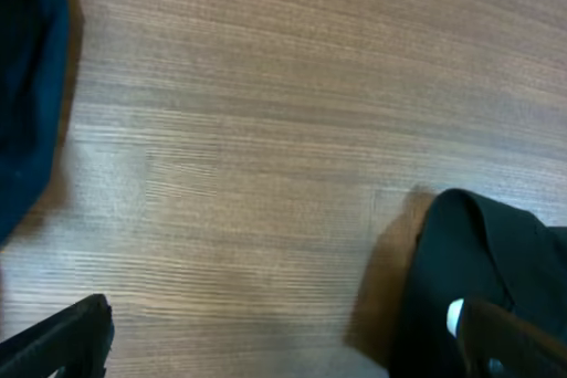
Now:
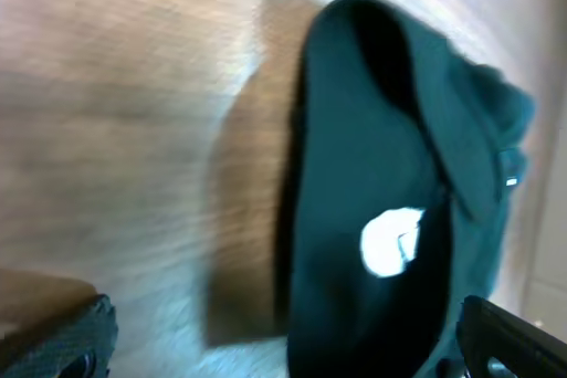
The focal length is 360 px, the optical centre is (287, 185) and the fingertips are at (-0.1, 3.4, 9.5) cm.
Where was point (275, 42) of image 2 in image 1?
[413, 210]
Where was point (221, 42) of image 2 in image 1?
[379, 210]
